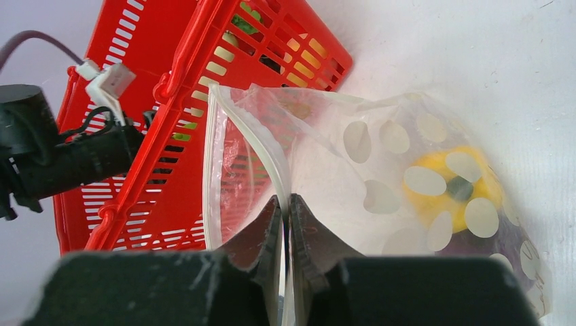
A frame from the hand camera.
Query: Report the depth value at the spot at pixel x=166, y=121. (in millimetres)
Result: roughly 260 mm
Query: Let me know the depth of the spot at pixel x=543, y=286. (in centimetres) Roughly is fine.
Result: roughly 24 cm
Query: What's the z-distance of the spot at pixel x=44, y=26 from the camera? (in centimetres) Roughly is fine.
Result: roughly 74 cm
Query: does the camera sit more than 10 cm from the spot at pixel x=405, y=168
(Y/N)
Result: Y
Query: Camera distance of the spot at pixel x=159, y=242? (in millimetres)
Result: roughly 367 mm
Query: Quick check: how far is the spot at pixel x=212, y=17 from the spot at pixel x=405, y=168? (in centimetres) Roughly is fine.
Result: roughly 22 cm
